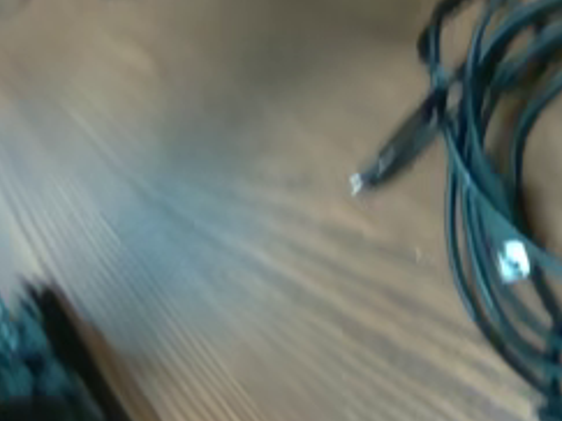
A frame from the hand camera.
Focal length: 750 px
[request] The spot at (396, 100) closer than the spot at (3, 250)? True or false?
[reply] true
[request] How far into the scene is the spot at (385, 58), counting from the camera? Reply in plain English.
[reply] I'd say 14.5 inches.
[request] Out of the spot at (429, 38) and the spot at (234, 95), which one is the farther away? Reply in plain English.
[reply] It would be the spot at (234, 95).
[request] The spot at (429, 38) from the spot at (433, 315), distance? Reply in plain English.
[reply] About 5.0 inches, straight-line.
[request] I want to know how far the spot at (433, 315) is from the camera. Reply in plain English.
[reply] I'd say 12.9 inches.
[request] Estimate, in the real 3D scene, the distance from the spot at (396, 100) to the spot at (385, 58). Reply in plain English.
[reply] About 1.0 inches apart.
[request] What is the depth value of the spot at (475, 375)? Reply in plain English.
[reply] Roughly 12.2 inches from the viewpoint.
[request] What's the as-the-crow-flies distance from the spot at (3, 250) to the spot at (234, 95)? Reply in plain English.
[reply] approx 14.2 inches
